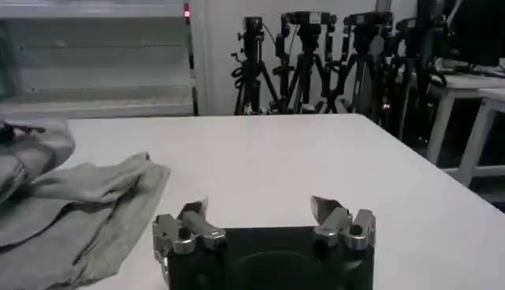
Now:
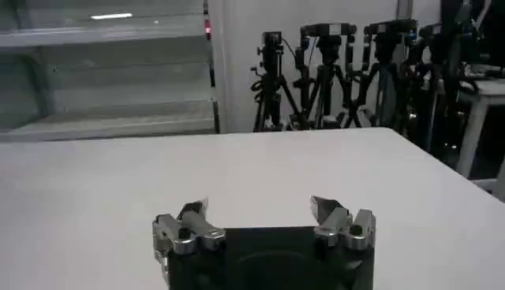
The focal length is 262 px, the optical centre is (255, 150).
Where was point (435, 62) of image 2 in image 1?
[409, 55]
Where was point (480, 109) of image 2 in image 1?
[447, 102]
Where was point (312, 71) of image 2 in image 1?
[292, 59]
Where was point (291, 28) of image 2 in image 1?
[271, 16]
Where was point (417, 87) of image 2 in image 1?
[391, 80]
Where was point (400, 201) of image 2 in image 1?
[365, 179]
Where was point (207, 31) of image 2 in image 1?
[187, 14]
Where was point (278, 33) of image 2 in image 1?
[259, 19]
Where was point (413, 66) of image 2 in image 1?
[388, 58]
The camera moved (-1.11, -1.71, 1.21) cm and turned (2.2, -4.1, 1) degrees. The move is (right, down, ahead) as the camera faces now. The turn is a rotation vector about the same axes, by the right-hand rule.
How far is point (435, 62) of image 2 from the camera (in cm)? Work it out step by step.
Same point in image 1: (409, 55)
Lens distortion: small
Without the rotation = (409, 55) rotated by (-2.2, 4.1, -1) degrees = (431, 59)
Shift in x = 431 - 435 = -4 px, too small to triangulate
Depth ≈ 121.6 cm
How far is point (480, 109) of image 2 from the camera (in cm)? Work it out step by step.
Same point in image 1: (447, 102)
Lens distortion: small
Without the rotation = (447, 102) rotated by (-2.2, 4.1, -1) degrees = (475, 106)
Shift in x = 475 - 480 = -5 px, too small to triangulate
Depth ≈ 113.9 cm
